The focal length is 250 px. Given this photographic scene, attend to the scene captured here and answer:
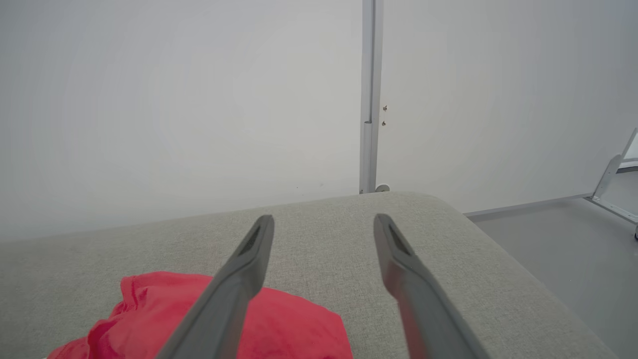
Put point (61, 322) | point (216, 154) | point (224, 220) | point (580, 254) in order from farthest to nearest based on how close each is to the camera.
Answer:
point (580, 254)
point (216, 154)
point (224, 220)
point (61, 322)

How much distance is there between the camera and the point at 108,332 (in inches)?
7.83

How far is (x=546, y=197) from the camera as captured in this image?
913 millimetres

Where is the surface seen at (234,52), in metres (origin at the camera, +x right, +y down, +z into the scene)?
(-0.166, -0.247, 0.482)

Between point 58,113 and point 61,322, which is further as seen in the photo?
point 58,113

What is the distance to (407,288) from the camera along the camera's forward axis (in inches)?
2.83

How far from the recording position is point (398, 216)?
0.417 meters

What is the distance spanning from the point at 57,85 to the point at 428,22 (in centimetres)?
78.5

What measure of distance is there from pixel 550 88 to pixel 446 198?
44.1 centimetres

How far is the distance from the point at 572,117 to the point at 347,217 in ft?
2.941

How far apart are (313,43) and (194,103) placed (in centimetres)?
27.3

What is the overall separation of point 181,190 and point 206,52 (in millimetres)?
309

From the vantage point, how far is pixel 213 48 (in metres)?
0.472

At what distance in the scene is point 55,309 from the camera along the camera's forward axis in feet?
0.884

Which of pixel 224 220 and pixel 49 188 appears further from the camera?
pixel 49 188

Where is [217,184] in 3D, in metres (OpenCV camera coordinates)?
(-0.240, 0.014, 0.587)

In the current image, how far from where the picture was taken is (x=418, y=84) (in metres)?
0.641

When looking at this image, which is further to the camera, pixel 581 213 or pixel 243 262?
pixel 581 213

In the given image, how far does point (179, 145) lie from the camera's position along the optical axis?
0.532 m

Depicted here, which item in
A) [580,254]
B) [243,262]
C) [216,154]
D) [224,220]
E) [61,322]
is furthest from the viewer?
[580,254]

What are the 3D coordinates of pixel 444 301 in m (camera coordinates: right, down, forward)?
(0.033, 0.033, 0.065)

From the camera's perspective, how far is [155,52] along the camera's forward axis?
45.3 centimetres

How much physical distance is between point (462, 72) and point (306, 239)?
0.614 metres
